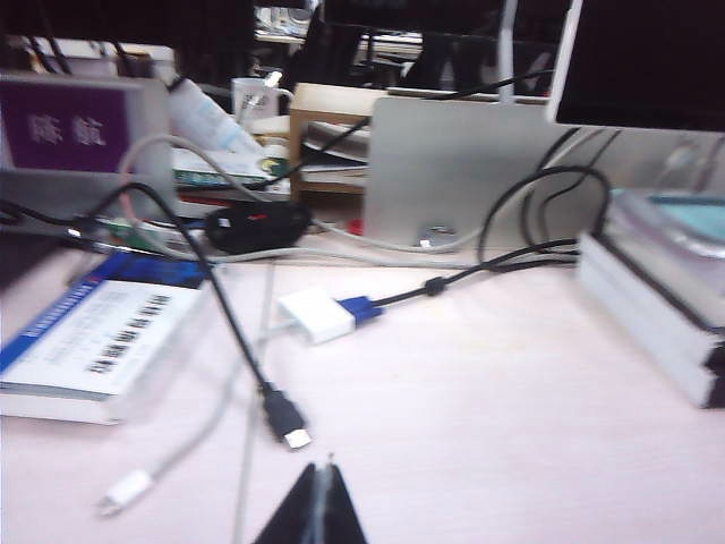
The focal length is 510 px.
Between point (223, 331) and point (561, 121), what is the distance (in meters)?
0.303

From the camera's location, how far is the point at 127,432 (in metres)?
0.315

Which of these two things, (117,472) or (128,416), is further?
(128,416)

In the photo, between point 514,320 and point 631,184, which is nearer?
point 514,320

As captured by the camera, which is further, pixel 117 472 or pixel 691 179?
pixel 691 179

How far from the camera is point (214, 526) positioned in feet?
0.866

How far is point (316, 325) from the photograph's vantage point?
0.412 meters

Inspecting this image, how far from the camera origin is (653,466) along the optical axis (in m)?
0.324

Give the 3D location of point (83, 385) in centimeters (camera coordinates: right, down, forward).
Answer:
(-17.7, 6.9, 31.7)

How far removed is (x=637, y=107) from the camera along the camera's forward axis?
36.8 centimetres

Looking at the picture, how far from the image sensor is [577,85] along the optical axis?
35.6 cm

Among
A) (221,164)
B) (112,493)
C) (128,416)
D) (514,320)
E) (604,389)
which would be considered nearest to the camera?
(112,493)

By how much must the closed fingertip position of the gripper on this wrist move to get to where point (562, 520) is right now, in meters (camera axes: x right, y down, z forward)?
(0.114, 0.098, 0.189)

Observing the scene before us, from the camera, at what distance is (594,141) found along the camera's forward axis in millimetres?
536

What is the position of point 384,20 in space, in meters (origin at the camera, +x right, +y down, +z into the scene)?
(0.015, -0.308, 0.629)

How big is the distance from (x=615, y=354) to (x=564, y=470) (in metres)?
0.157

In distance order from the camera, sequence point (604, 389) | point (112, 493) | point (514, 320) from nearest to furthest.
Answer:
point (112, 493), point (604, 389), point (514, 320)

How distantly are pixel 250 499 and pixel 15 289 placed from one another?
0.314 meters

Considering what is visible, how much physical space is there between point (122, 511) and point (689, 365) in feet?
1.290

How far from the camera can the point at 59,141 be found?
19.41 inches

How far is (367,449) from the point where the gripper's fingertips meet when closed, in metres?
0.234

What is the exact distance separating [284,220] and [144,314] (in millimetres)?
196

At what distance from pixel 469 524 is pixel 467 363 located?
0.146 metres

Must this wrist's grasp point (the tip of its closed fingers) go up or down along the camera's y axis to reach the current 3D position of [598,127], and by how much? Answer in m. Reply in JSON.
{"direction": "up", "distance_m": 0.143}

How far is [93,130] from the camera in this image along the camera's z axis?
49.2cm

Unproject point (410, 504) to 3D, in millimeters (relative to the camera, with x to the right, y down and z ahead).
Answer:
(21, 128, 285)

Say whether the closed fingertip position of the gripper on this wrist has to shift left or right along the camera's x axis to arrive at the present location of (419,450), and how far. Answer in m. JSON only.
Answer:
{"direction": "right", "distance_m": 0.039}
